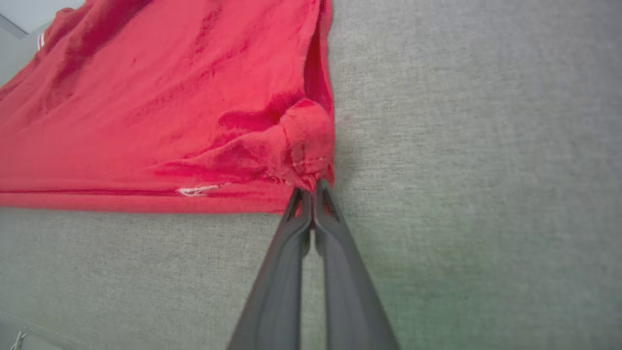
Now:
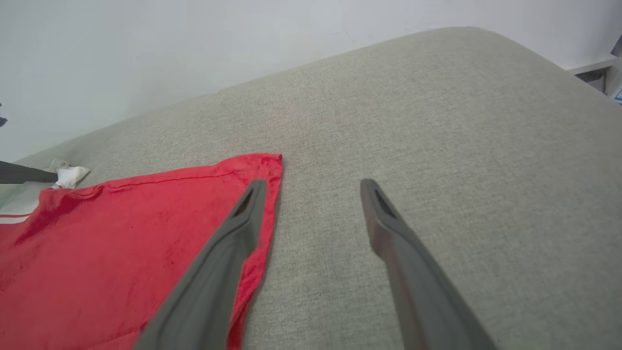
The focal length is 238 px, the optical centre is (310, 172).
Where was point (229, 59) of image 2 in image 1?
out of view
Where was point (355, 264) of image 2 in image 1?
[411, 50]
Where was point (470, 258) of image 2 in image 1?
[547, 52]
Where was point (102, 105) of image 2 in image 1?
out of view
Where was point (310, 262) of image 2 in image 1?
[360, 47]
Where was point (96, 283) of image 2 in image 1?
[134, 69]
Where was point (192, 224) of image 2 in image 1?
[232, 17]
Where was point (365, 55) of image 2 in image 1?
out of view
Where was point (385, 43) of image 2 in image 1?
out of view
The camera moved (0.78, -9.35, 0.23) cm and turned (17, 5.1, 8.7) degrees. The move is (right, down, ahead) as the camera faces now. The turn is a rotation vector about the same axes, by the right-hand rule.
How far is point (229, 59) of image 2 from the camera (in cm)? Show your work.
Match in image 1: out of view, so can't triangulate
Estimated depth ≈ 51.5 cm
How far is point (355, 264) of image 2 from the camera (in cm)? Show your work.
Match in image 1: (411, 50)
Lens distortion: small
Corrected for the turn = (411, 50) rotated by (-17, -5.1, -8.7) degrees = (366, 121)
Shift in y = 121 − 264 = -143 px
Pixels from centre = 121 − 172 = -51 px
Depth = (focal length × move down − pixels from centre × move ahead) ÷ shift = (238 × (-9.35) − (-51) × 0.23) ÷ (-143) = (-2225.3 − (-11.73)) ÷ (-143) = -2213.57 ÷ (-143) = 15.5 cm
